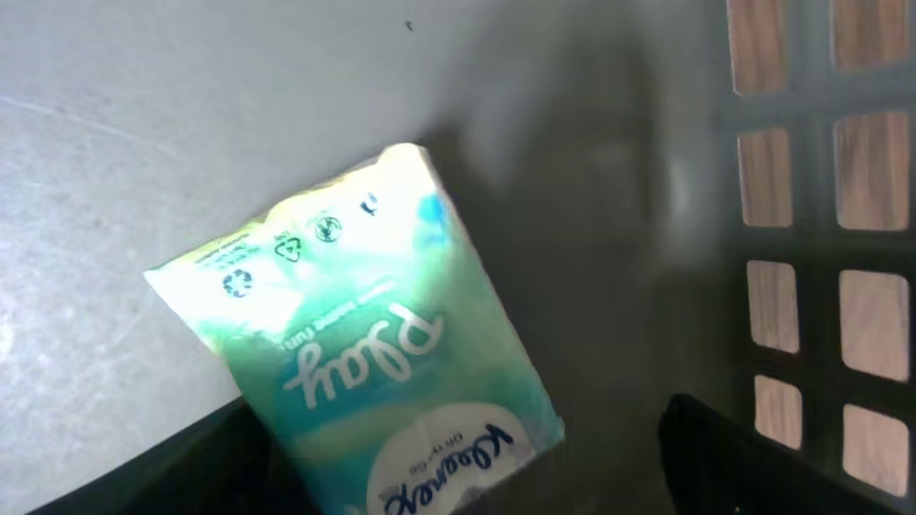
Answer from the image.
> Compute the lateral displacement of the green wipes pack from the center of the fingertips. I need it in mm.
Best guess: 21 mm to the left.
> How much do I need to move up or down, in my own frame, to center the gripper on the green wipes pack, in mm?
The green wipes pack is 30 mm up.
